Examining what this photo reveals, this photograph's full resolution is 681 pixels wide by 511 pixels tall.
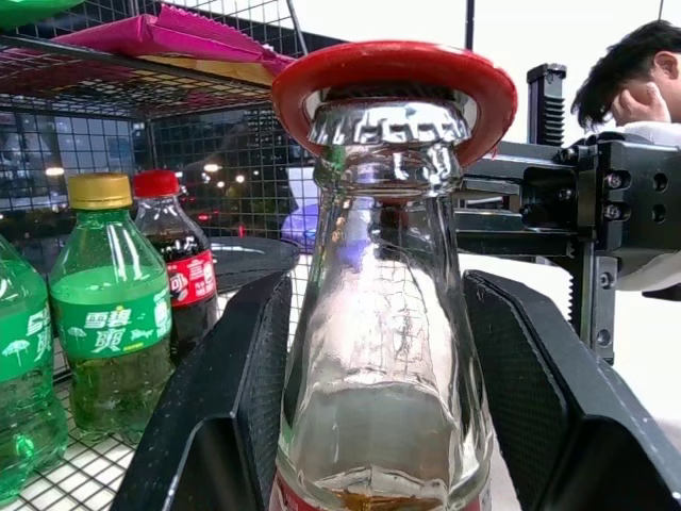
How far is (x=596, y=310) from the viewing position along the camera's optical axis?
145mm

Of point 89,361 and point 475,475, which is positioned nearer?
point 475,475

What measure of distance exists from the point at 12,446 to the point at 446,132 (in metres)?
0.268

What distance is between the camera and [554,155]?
0.149m

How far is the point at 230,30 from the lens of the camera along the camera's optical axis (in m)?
0.191

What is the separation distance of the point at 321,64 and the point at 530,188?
0.323ft

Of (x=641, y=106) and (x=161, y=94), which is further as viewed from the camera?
(x=641, y=106)

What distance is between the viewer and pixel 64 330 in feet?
0.744

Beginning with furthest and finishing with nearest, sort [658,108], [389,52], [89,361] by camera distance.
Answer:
[658,108] > [89,361] > [389,52]

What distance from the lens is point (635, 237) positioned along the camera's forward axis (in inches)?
5.54

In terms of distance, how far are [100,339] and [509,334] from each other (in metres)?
0.221

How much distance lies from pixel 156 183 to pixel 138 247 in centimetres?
6.2

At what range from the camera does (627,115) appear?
2.917 feet

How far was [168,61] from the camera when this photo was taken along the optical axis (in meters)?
0.194

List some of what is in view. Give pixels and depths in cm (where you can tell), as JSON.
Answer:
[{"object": "red bottle opener", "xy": [396, 65], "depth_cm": 7.3}, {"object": "glass bottle", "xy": [384, 351]}]

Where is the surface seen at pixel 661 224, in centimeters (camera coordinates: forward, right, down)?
(13.9, 10.7, -1.0)

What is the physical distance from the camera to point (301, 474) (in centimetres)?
8.7

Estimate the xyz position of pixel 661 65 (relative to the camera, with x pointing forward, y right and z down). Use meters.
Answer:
(0.871, 0.663, -0.393)
